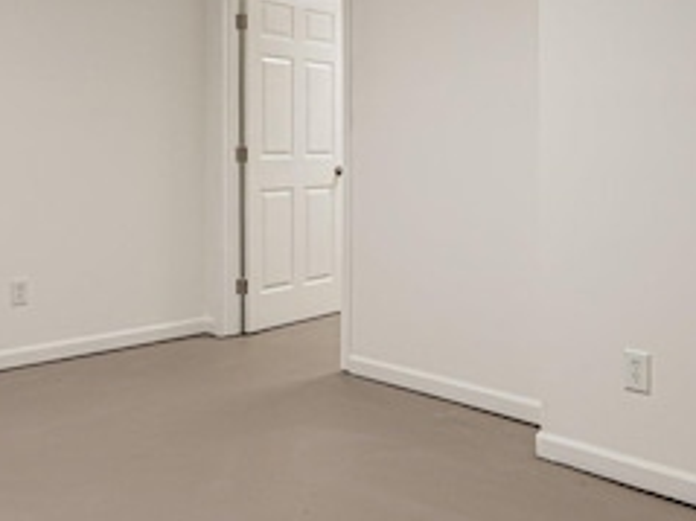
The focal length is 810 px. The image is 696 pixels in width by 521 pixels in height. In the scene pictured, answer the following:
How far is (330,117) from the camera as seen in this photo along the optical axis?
5.02 m

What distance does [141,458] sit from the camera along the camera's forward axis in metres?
2.84

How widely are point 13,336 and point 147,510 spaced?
1774 millimetres

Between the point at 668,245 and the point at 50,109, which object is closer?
the point at 668,245

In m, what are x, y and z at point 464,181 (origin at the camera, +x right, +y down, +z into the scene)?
(0.47, -0.34, 3.34)

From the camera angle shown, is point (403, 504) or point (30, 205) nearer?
point (403, 504)

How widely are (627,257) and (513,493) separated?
0.81 metres

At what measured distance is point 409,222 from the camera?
358 centimetres

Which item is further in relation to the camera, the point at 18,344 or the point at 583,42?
the point at 18,344

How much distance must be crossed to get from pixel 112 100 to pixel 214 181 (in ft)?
2.46

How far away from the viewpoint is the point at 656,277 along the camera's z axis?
2.59 m

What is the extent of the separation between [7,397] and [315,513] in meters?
1.65

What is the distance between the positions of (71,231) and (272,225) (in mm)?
1171

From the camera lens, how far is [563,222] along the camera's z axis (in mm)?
2771

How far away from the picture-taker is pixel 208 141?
4.50 meters

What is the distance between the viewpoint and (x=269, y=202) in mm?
4648

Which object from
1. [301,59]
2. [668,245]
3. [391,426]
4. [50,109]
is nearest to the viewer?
[668,245]

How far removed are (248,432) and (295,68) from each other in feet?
7.79

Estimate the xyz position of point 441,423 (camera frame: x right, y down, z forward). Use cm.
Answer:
(35, 60, 329)

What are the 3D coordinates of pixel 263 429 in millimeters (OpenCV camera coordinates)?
(-329, 608, 3163)

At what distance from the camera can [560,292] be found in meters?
2.81

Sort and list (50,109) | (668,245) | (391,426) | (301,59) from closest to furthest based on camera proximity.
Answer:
(668,245) → (391,426) → (50,109) → (301,59)

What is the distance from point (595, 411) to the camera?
2784 mm
